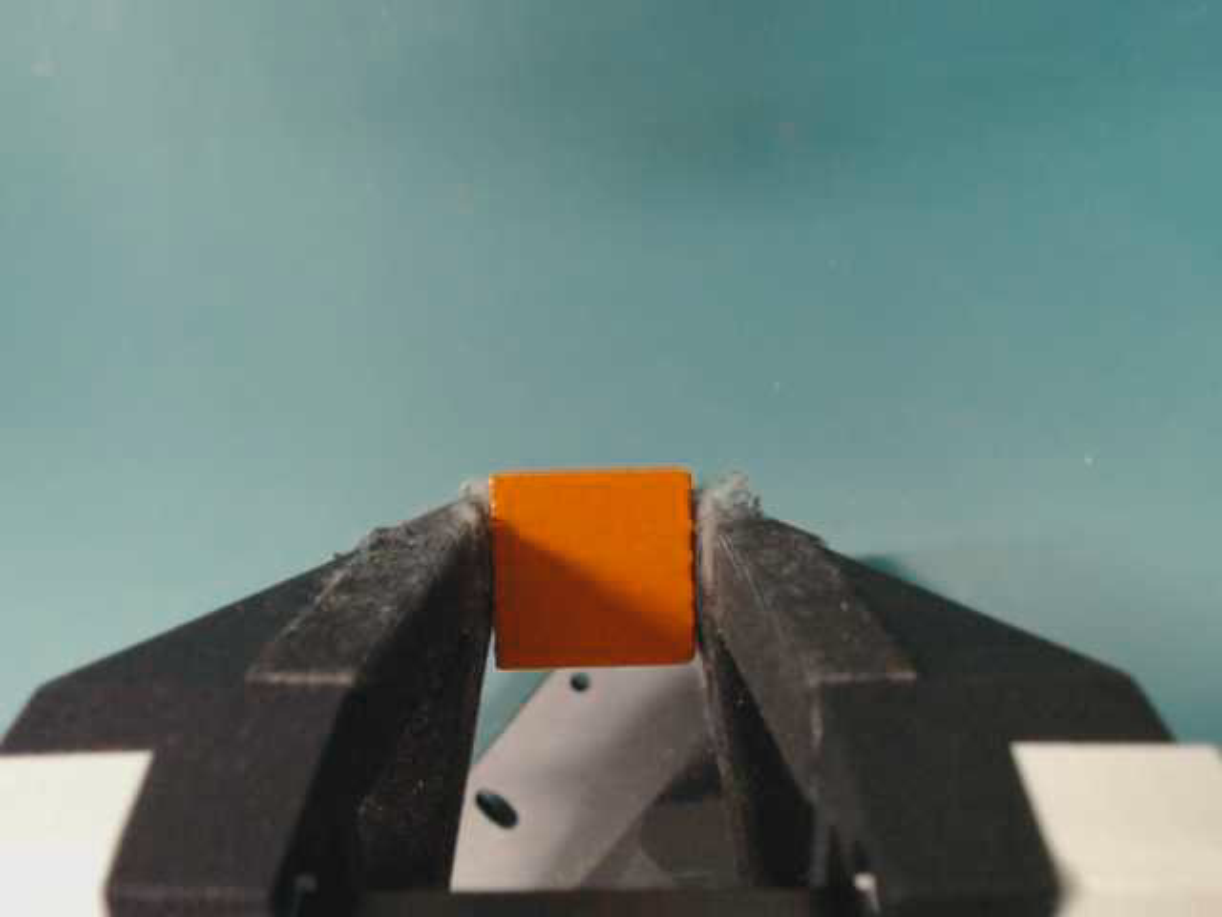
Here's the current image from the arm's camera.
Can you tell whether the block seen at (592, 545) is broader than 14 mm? Yes.
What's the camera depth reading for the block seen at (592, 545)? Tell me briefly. Estimated at 154 mm.
